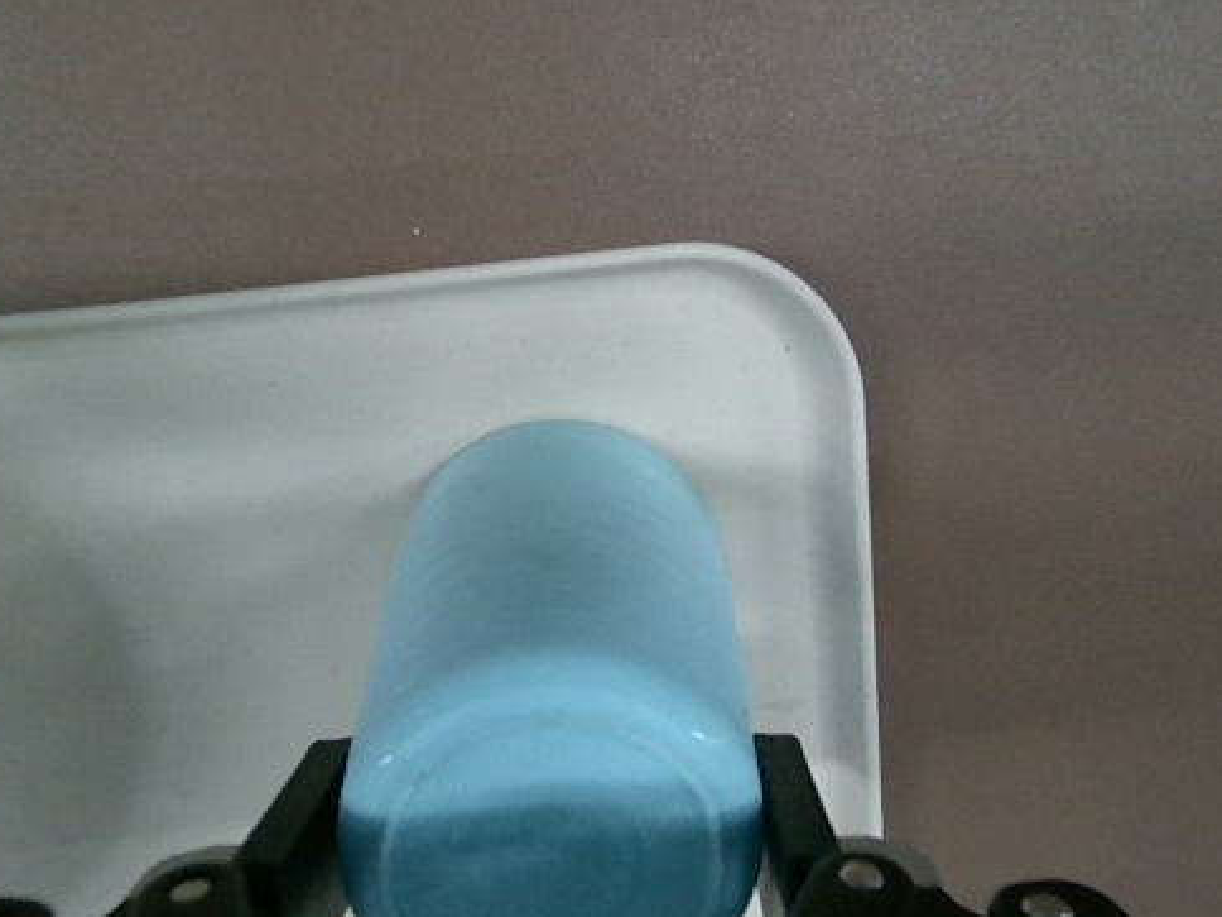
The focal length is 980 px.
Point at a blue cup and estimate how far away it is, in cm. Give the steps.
Pixel: (551, 797)
Edges: (362, 713), (746, 713)
Span in the image = 746 - 362 = 384 px
True span ≈ 5.2 cm
Distance from the camera = focal length * true span / span in the image = 980 * 5.2 / 384 = 13.3 cm
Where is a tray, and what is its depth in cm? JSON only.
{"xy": [119, 514], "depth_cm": 19.3}
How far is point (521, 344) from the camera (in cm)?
19.3
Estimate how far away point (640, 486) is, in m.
0.181
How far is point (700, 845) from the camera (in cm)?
12.6
